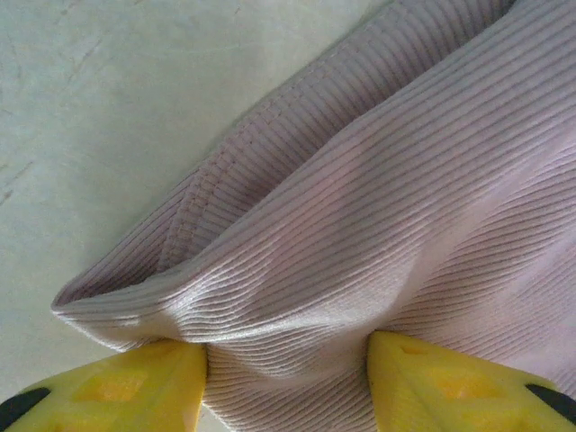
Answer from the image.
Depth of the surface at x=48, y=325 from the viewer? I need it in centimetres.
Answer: Roughly 8.6 centimetres from the viewpoint.
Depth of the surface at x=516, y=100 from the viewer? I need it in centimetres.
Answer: Roughly 6.7 centimetres from the viewpoint.
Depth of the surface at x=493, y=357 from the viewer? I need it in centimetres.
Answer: Roughly 10.1 centimetres from the viewpoint.
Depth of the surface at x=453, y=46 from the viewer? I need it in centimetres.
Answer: Roughly 7.8 centimetres from the viewpoint.
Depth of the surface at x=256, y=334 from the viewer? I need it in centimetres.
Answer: Roughly 8.1 centimetres from the viewpoint.
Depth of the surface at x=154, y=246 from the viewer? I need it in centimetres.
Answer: Roughly 8.1 centimetres from the viewpoint.
